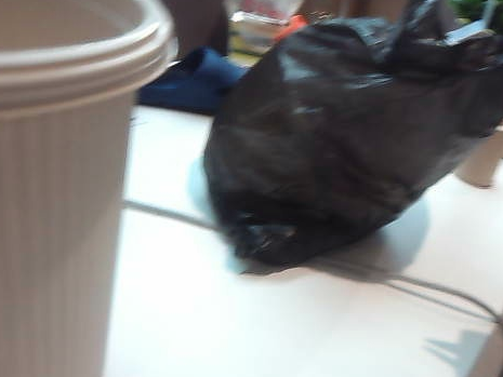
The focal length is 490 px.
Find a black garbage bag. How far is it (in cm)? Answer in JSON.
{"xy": [358, 111], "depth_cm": 45.4}
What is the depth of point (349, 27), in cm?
47.5
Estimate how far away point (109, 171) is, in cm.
22.7
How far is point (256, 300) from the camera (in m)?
0.471
